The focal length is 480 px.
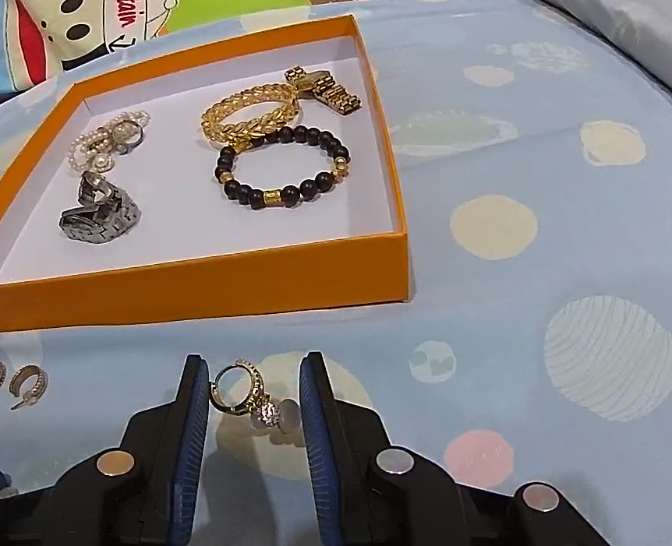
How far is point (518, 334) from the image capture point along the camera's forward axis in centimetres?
15.0

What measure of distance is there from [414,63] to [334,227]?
0.15m

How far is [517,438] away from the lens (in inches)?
5.03

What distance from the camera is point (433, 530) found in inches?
2.60

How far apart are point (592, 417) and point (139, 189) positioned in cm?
23.1

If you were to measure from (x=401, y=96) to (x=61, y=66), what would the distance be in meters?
0.41

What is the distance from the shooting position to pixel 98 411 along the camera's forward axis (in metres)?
0.15

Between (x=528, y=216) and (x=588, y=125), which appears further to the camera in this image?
(x=588, y=125)

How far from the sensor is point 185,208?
221 mm

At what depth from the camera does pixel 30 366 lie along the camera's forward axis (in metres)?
0.17

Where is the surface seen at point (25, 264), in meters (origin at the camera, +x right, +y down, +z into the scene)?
(-0.160, -0.003, 0.214)

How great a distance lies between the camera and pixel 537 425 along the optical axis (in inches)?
5.07

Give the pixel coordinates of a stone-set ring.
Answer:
(249, 392)

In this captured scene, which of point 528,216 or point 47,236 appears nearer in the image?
point 528,216

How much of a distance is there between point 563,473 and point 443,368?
0.05 metres

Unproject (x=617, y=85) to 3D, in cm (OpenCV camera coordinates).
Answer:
(17.2, -10.6, 23.7)

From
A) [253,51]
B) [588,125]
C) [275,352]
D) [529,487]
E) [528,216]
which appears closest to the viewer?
[529,487]

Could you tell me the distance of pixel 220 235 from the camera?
204 millimetres
